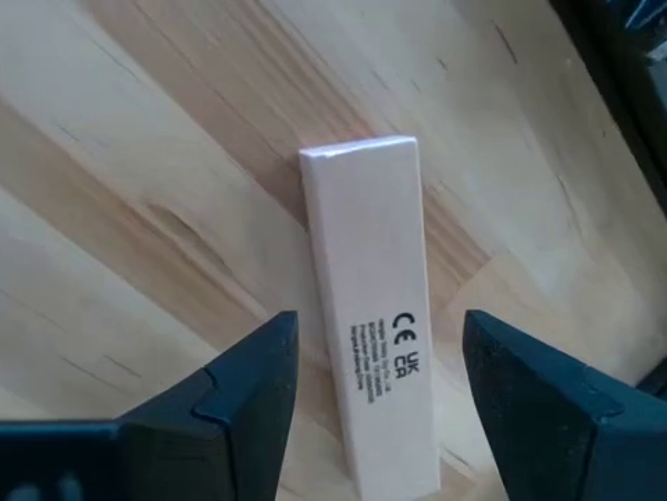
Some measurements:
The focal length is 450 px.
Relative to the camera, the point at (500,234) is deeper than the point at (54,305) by 2.8 centimetres.
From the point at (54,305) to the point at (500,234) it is 13.4 centimetres.
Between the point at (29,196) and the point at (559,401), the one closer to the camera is the point at (559,401).
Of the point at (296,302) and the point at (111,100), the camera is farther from the point at (296,302).
